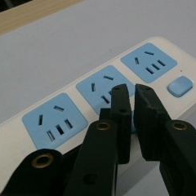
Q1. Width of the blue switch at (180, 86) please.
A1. Best guess: 0.5 inches.

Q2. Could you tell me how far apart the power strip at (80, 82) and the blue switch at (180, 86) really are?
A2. The distance is about 2.9 inches.

